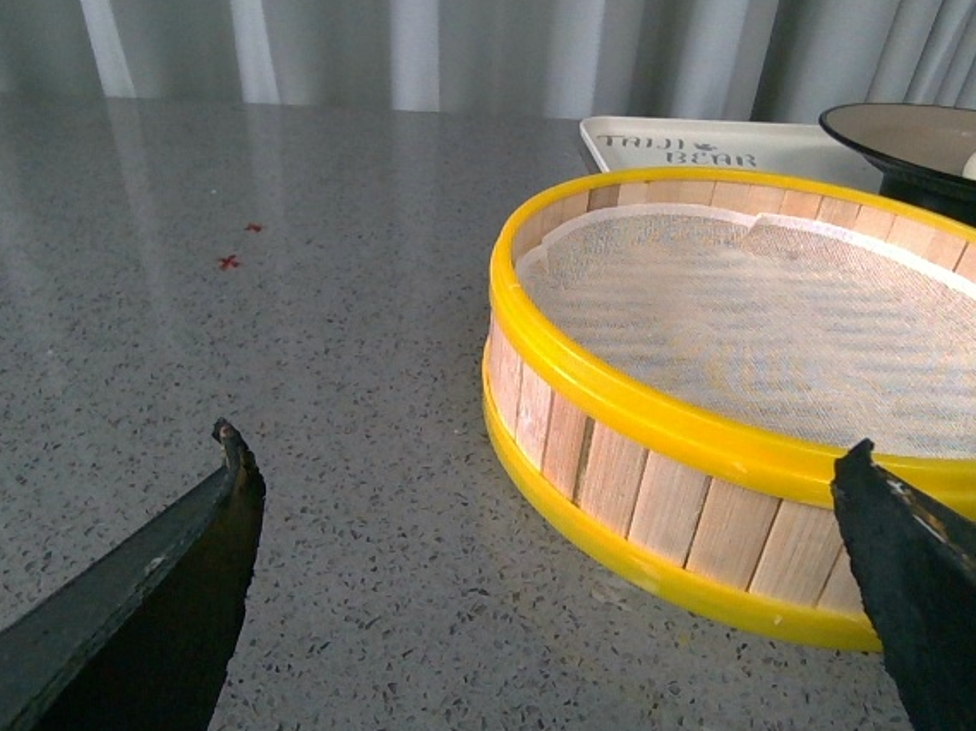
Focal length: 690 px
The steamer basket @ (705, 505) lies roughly 10.3 cm from the fingertips.
